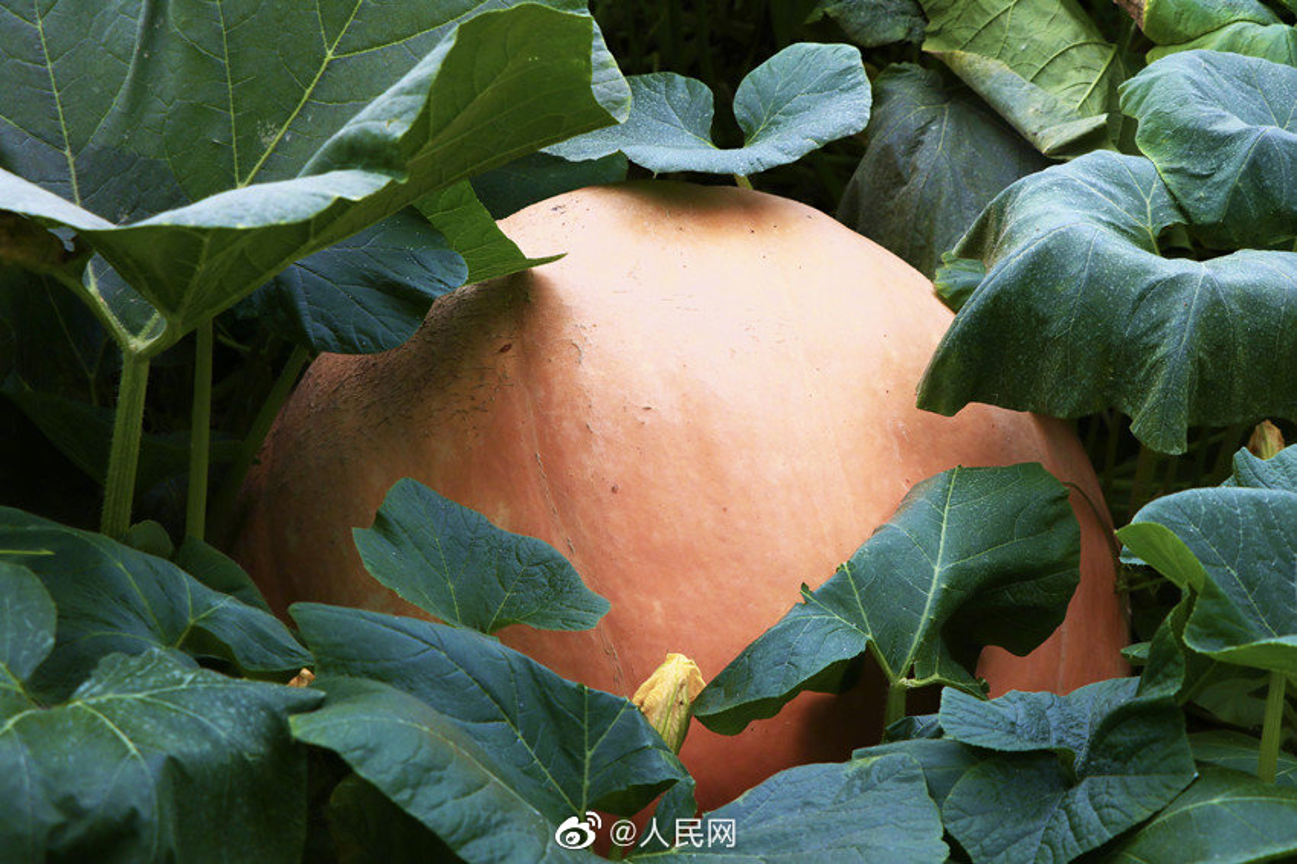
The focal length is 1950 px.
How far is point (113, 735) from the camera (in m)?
1.107
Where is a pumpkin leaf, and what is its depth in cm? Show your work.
Location: (479, 713)
Opposite edges: (290, 609), (659, 793)
Size in pixels = √((659 − 290)² + (793 − 609)²) = 412 px
Physical size ≈ 26.5 cm
Depth = focal length × physical size / size in pixels = 1950 × 26.5 / 412 = 125.4 cm
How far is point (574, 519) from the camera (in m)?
1.571
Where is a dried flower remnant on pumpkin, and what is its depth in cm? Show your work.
Location: (670, 698)
Opposite edges: (662, 739), (678, 654)
Size in pixels = √((678 − 662)² + (739 − 654)²) = 86 px
Physical size ≈ 6.4 cm
Depth = focal length × physical size / size in pixels = 1950 × 6.4 / 86 = 145.1 cm
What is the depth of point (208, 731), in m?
1.136
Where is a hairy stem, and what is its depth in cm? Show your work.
Location: (200, 434)
Opposite edges: (196, 539), (205, 321)
Size in pixels = √((205 − 196)² + (539 − 321)²) = 218 px
Physical size ≈ 17.3 cm
Depth = focal length × physical size / size in pixels = 1950 × 17.3 / 218 = 154.7 cm
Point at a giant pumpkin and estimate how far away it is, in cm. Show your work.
Location: (669, 444)
Opposite edges: (290, 408), (1096, 487)
Size in pixels = √((1096 − 290)² + (487 − 408)²) = 810 px
Physical size ≈ 67.5 cm
Depth = focal length × physical size / size in pixels = 1950 × 67.5 / 810 = 162.5 cm
